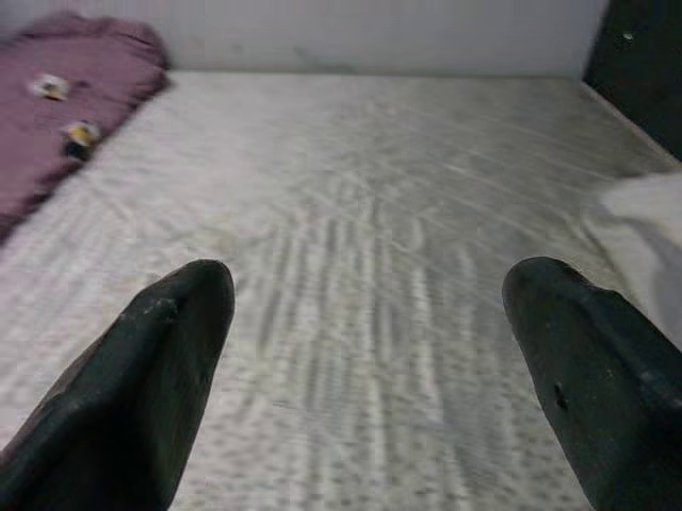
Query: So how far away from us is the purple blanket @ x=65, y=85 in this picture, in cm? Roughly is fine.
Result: The purple blanket @ x=65, y=85 is at a depth of 108 centimeters.
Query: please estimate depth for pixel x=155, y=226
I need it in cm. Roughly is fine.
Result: The distance between the lens and pixel x=155, y=226 is 70 centimeters.
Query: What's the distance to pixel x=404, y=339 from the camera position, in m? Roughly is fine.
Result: Pixel x=404, y=339 is at a depth of 0.53 meters.
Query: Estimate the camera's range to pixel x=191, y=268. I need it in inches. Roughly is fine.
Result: From the lens, pixel x=191, y=268 is about 3 inches away.
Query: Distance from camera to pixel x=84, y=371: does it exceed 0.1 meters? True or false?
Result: false
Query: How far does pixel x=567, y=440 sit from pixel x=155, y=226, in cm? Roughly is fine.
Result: Pixel x=155, y=226 and pixel x=567, y=440 sit about 72 centimeters from each other.
